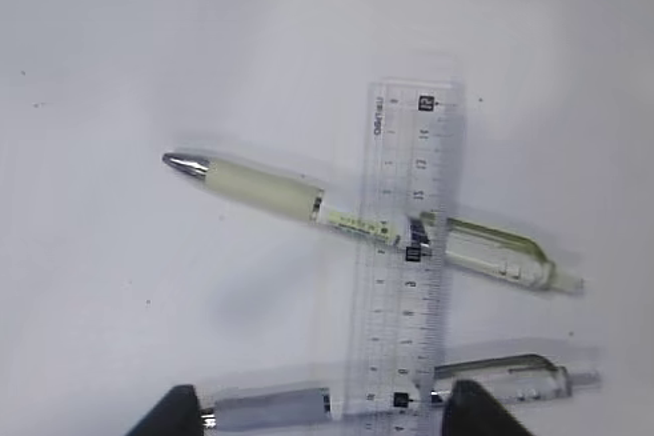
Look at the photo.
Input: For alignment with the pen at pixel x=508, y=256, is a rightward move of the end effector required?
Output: Yes.
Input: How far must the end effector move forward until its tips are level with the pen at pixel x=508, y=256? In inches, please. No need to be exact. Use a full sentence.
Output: The gripper's remaining advance to be level with the pen at pixel x=508, y=256 is 4 inches.
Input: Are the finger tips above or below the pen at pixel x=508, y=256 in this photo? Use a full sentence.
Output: In the photo, the finger tips are below the pen at pixel x=508, y=256.
